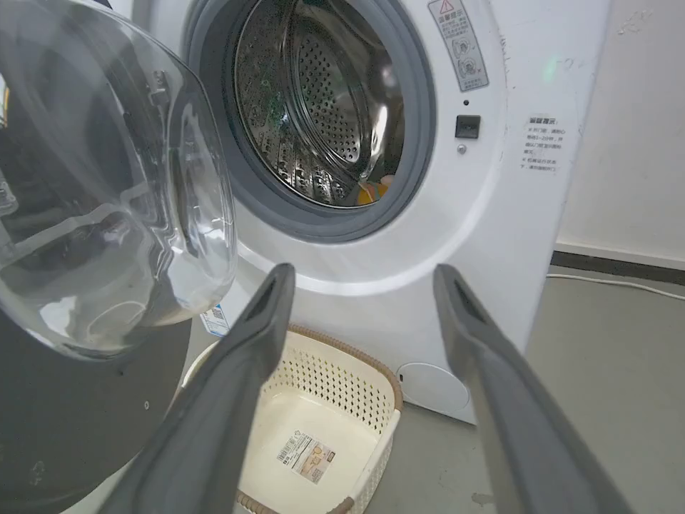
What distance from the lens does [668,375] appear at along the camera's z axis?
1.981ft

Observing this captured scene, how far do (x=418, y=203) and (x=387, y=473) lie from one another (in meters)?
0.417

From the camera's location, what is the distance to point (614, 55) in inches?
24.72

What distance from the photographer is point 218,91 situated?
0.492 meters

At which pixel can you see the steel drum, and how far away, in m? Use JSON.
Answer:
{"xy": [321, 107], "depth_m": 0.802}

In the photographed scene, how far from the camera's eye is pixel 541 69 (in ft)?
0.887

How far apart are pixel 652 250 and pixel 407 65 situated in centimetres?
81.2

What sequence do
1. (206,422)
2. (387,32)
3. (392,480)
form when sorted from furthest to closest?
(392,480) → (387,32) → (206,422)

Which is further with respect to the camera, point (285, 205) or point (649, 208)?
point (649, 208)

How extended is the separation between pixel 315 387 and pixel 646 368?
2.053ft

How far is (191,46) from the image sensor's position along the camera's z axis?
430mm

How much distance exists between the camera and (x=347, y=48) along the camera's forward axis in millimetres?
703

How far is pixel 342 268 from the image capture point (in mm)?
511

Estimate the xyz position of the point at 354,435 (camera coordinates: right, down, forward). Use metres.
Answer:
(0.020, 0.297, 0.581)

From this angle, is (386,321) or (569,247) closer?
(386,321)

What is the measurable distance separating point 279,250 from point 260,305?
1.525ft

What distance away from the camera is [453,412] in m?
0.551

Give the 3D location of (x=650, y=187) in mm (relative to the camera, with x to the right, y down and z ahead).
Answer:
(663, -150, 709)
